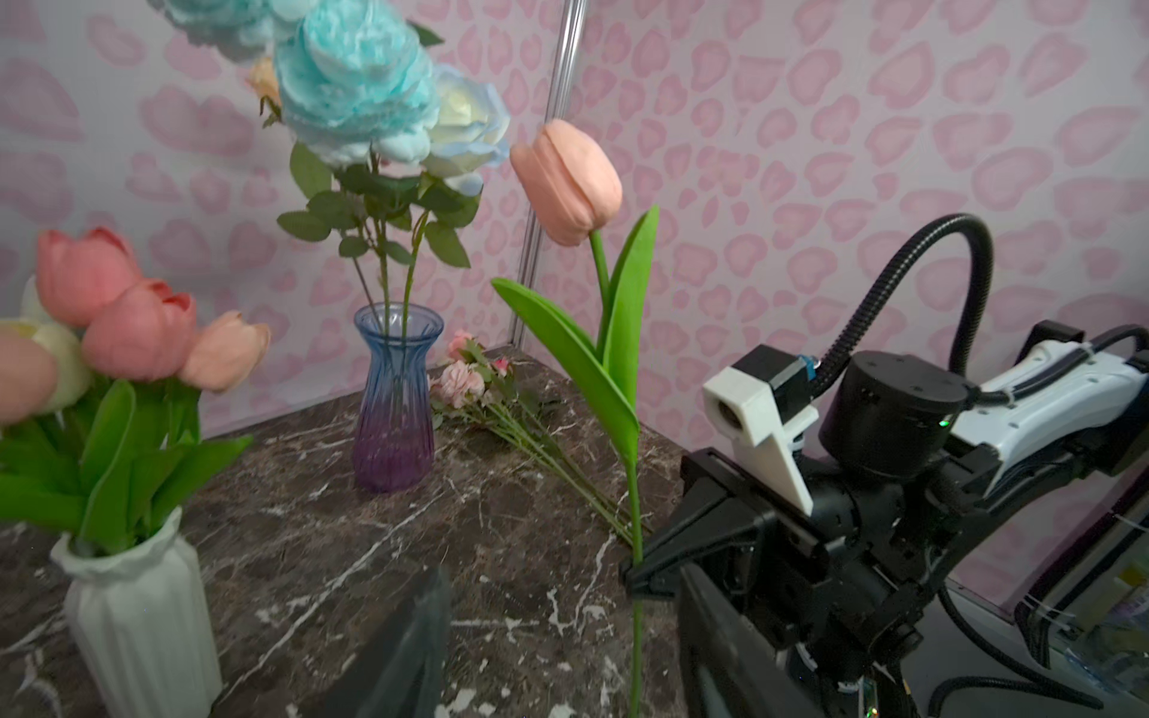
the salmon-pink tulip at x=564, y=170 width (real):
3.2 centimeters
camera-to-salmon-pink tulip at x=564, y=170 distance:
14.5 centimeters
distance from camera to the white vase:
23.8 centimeters
